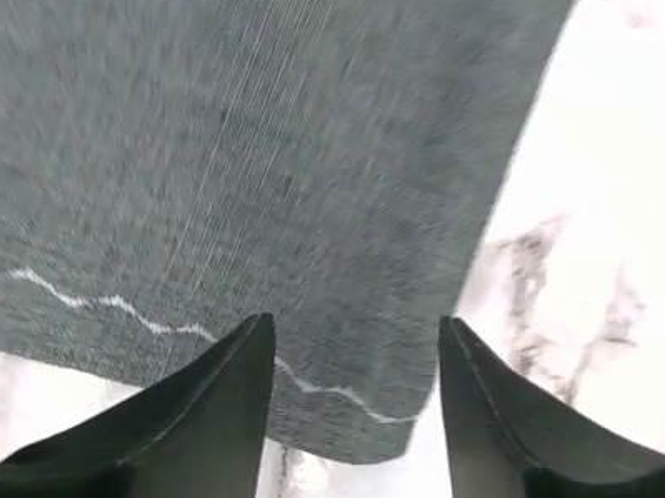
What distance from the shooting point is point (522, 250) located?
205 mm

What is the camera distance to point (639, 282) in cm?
21.5

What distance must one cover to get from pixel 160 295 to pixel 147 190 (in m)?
0.029

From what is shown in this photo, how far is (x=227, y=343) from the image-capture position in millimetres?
125

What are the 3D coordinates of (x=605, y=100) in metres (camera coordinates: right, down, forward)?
(0.086, -0.047, 0.199)

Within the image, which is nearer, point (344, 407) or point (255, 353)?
point (255, 353)

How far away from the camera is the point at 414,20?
7.01 inches

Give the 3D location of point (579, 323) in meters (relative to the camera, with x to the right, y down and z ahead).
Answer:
(0.083, 0.025, 0.215)

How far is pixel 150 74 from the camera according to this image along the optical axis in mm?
172

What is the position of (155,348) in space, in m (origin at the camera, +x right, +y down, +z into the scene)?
(-0.049, 0.028, 0.187)

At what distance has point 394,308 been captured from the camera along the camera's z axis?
0.193 metres

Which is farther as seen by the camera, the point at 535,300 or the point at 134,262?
the point at 535,300

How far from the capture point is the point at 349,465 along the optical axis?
0.694ft

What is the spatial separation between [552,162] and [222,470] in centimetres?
14.4

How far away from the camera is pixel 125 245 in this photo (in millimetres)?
180

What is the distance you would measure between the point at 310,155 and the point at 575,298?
102mm

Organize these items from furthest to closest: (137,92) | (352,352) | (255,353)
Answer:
(352,352) → (137,92) → (255,353)

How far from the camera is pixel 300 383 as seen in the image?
196 millimetres

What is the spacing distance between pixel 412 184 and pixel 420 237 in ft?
0.052

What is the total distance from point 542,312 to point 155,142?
0.429 ft

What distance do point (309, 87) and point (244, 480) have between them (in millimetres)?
104

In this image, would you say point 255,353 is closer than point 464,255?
Yes

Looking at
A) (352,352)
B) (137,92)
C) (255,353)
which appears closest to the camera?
(255,353)
